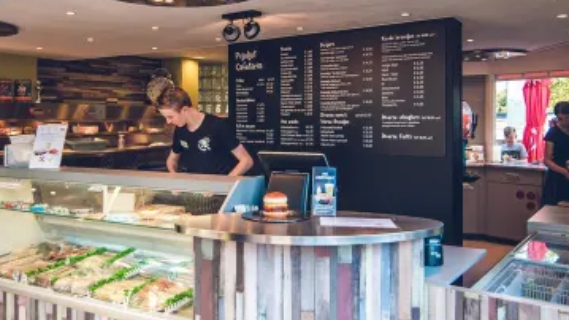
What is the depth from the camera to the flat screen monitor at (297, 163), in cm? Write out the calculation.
Edge pixels: (258, 164), (329, 164)
Actual size across the line of sight ≈ 35.9 cm
Size in pixels = 329 − 258 = 71 px
Focal length ≈ 540 px
Distance from the camera = focal length × actual size ÷ size in pixels = 540 × 35.9 ÷ 71 = 273.0 cm
